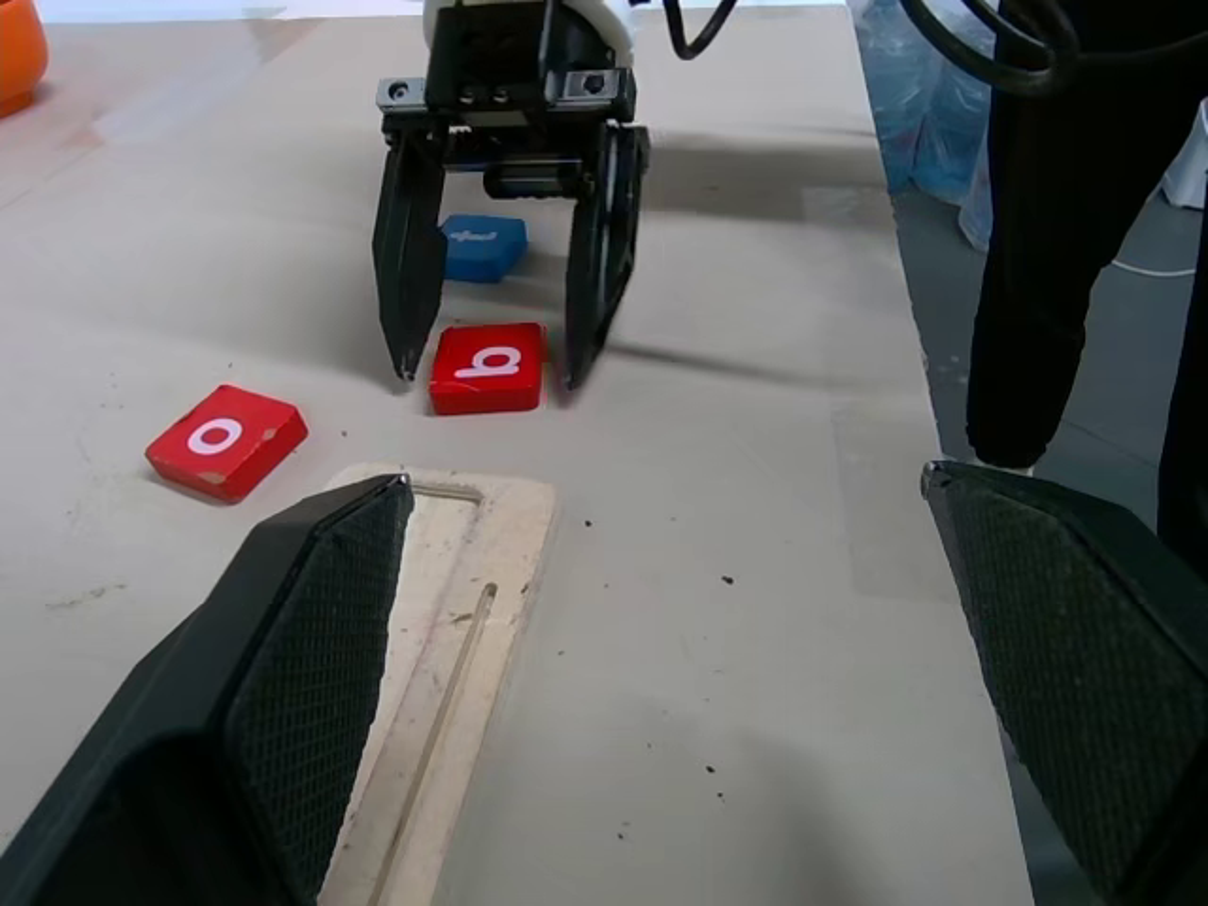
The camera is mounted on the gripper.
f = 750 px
Q1. If I add a logo on one half, which half makes it overlap the red letter block at pixel x=236, y=433, right or left?
A1. left

Q2. Turning the picture 90 degrees clockwise into portrait, which half would hold the red letter block at pixel x=236, y=433, the bottom or top?
A2. top

